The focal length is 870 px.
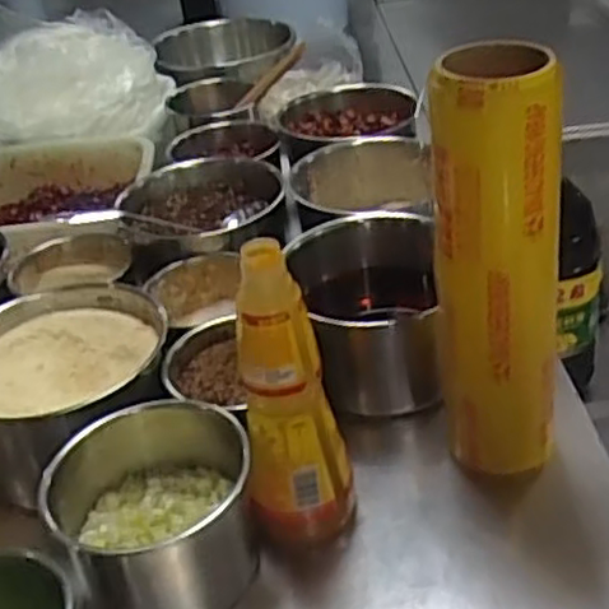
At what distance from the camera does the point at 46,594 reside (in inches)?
27.58

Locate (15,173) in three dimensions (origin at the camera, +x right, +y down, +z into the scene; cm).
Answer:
(-41.1, -18.8, 125.4)

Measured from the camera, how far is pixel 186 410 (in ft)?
2.43

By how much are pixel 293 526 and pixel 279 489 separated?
0.130 ft

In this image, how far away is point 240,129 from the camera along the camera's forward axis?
48.85 inches

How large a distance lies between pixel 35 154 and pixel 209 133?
25.2cm

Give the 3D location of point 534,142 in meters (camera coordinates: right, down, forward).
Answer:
(0.161, -0.114, 0.592)

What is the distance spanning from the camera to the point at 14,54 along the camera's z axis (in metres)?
1.36

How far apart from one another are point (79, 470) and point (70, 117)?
0.71m

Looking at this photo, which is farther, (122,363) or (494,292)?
(122,363)

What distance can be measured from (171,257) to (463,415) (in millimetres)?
374

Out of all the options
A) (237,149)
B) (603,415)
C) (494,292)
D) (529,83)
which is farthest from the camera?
(603,415)

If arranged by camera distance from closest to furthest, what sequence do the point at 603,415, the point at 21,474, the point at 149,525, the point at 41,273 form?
the point at 149,525, the point at 21,474, the point at 41,273, the point at 603,415

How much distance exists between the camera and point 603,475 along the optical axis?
761 mm

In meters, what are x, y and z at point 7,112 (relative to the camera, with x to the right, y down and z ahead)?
(-0.440, -0.286, 1.296)

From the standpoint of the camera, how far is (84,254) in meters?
1.03

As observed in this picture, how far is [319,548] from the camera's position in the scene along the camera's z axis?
72.0 centimetres

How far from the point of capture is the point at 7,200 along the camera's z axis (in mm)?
1272

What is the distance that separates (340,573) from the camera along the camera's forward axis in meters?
0.71

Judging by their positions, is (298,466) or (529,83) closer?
(529,83)

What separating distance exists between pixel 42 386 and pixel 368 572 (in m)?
0.35

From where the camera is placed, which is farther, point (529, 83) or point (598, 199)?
point (598, 199)

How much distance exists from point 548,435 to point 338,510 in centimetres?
19.3
